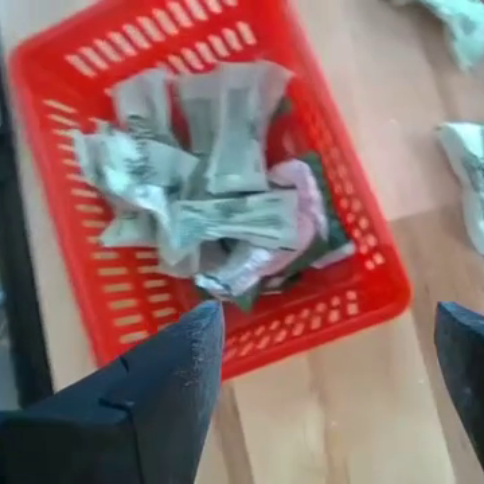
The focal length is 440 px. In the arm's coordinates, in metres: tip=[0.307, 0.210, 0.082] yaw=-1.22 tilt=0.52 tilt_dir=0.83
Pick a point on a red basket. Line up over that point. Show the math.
Red basket: at (127, 35)
Where the gripper would land: (354, 309)
Gap right in the image ≈ -0.094 m
Gap up in the image ≈ 0.112 m
Image right, in the arm's axes = (cos(yaw), sin(yaw)) = (cos(-1.22), sin(-1.22)) = (0.344, -0.939)
Image up, in the arm's axes = (-sin(yaw), cos(yaw)) = (0.939, 0.344)
Move = gap right × image right + gap up × image up = -0.094 × (0.344, -0.939) + 0.112 × (0.939, 0.344) = (0.073, 0.127) m
New position = tip + move = (0.307, 0.210) + (0.073, 0.127) = (0.380, 0.337) m
Distance to move = √(0.073² + 0.127²) = 0.146 m
Lined up already (within 0.02 m)? 0.146 ≥ 0.02, so no
